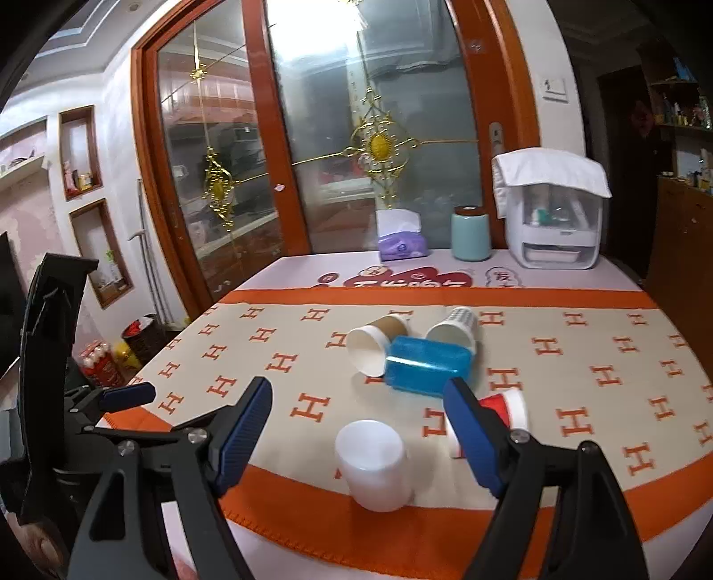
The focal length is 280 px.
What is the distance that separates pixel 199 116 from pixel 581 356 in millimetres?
1616

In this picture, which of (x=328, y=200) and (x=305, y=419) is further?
(x=328, y=200)

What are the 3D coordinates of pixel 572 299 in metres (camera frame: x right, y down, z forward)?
(0.445, -0.017, 0.437)

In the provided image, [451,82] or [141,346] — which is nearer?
[451,82]

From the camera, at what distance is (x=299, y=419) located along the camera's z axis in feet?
1.073

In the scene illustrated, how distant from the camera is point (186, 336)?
56.6 centimetres

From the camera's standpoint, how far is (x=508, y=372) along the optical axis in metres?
0.328

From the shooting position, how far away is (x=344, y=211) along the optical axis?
850 mm

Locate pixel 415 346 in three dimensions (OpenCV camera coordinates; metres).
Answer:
(0.071, 0.048, 0.327)

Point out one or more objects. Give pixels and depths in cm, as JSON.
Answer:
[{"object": "purple tissue pack", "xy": [401, 243], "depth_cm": 73.0}, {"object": "teal canister", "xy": [470, 234], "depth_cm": 63.2}, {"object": "white patterned cup", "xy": [455, 330], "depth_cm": 33.1}, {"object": "white appliance", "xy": [555, 223], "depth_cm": 50.1}, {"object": "white plastic cup", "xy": [373, 464], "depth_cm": 17.3}, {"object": "blue plastic cup", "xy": [426, 364], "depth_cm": 31.1}]

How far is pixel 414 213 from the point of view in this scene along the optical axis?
28.23 inches

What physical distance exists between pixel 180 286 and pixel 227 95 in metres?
1.023

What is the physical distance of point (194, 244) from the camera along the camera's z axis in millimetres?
1165

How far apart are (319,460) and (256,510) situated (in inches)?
3.73

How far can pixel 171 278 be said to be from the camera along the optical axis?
1.208m

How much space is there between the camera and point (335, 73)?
610mm

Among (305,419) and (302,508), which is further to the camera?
(305,419)

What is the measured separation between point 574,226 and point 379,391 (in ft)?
1.949
